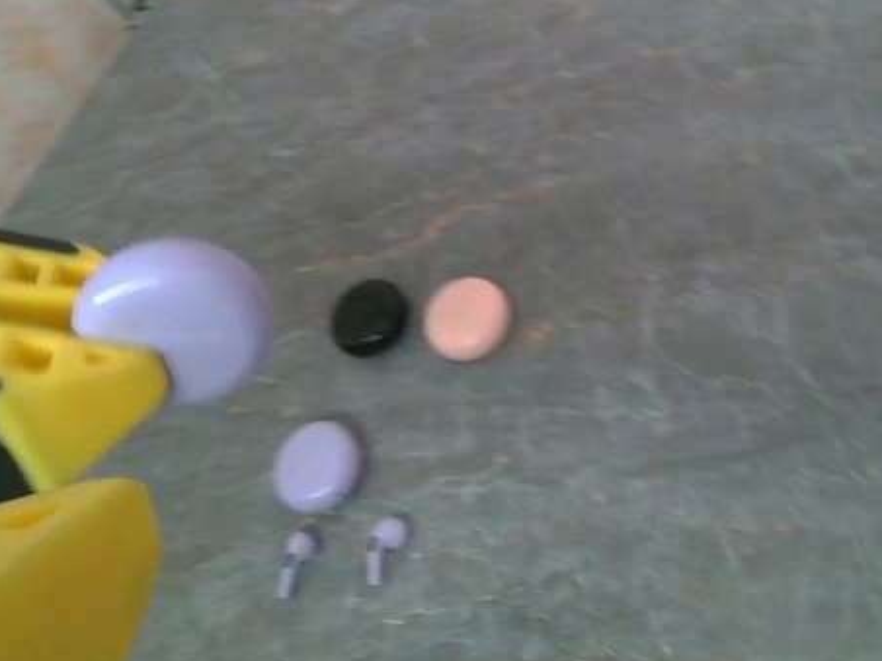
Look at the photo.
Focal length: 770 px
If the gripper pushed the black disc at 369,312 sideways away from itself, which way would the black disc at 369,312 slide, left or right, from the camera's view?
Left

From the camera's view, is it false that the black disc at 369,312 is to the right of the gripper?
Yes

